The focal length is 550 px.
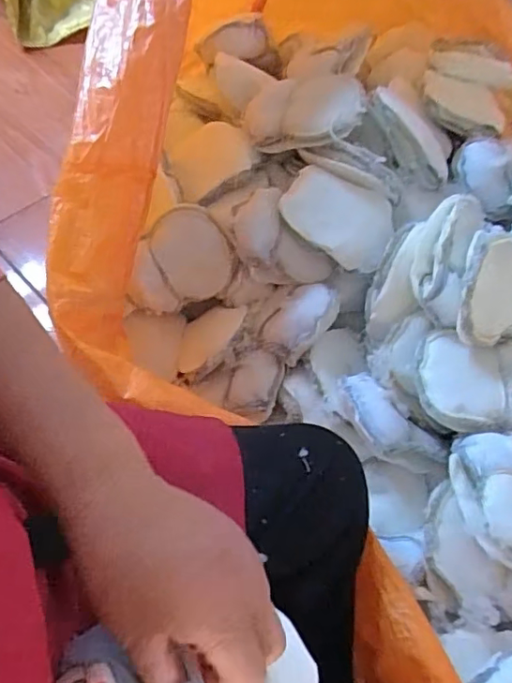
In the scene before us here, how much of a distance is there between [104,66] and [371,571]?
62.9 cm

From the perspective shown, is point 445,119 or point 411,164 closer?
point 411,164

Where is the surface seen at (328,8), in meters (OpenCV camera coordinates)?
(0.125, -0.573, 0.948)

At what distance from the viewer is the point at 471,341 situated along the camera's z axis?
0.706 metres

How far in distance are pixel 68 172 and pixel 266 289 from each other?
33.3cm

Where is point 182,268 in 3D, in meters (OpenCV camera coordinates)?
(-0.111, -0.110, 0.826)

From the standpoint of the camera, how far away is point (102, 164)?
612 millimetres

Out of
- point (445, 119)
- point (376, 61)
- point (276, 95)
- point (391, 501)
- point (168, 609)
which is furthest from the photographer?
point (376, 61)

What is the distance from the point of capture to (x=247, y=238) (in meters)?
0.793

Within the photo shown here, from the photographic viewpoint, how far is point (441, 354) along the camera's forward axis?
72.8cm

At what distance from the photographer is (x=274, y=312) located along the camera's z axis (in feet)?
2.621

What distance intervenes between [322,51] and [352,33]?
0.119m

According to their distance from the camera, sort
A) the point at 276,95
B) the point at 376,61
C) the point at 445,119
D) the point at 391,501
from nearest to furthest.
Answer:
the point at 391,501, the point at 276,95, the point at 445,119, the point at 376,61

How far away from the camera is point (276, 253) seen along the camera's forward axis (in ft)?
2.624

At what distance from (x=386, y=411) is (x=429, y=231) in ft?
0.788

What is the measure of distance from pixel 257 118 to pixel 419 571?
674 mm

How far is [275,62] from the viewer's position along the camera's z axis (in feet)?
3.188

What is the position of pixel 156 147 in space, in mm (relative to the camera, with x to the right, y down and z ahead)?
(-116, -225, 636)

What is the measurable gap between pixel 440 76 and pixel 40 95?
2.847 ft

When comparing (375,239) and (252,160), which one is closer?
(375,239)

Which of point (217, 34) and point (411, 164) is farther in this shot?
point (217, 34)

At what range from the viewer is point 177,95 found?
96.9 cm

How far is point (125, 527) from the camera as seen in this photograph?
257 mm
